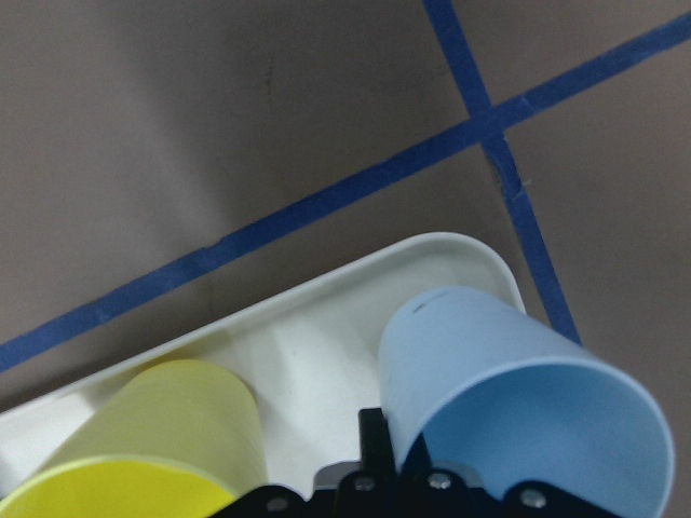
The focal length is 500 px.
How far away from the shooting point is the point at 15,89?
17.8 centimetres

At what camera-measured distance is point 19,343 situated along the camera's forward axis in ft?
0.64

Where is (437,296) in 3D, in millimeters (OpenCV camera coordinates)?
(34, 13, 191)

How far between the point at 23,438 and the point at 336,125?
0.583ft

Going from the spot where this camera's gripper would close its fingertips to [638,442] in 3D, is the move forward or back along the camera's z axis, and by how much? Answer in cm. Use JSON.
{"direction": "back", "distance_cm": 2.0}

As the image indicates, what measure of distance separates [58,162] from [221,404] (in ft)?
0.35

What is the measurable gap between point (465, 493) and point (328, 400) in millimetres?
110

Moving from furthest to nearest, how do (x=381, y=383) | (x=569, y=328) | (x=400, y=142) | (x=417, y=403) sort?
(x=569, y=328)
(x=400, y=142)
(x=381, y=383)
(x=417, y=403)

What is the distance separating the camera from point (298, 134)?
19.3 centimetres

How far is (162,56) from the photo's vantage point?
0.596 feet

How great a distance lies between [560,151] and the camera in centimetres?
20.7

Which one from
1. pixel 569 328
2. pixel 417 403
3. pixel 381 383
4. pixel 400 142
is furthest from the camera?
pixel 569 328

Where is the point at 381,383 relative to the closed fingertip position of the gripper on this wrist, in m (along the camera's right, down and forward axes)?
(-0.001, -0.015, 0.015)

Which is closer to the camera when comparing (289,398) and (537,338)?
(537,338)

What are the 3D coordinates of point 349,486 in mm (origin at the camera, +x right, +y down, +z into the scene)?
(0, 51, 113)

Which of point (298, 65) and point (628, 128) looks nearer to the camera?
point (298, 65)

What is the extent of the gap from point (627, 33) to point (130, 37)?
7.55 inches

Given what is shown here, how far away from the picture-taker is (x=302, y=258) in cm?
20.3

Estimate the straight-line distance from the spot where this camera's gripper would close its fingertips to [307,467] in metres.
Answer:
0.07

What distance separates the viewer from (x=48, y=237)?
0.19m

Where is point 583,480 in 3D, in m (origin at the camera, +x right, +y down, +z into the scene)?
(0.071, 0.067, 0.151)

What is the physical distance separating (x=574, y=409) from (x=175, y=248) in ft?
0.51

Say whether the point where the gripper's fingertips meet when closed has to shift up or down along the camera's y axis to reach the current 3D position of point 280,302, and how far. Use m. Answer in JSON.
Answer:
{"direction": "up", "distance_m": 0.041}

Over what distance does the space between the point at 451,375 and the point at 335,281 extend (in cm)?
8.2

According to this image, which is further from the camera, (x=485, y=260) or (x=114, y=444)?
(x=485, y=260)

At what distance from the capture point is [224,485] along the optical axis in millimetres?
135

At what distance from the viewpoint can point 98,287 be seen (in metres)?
0.20
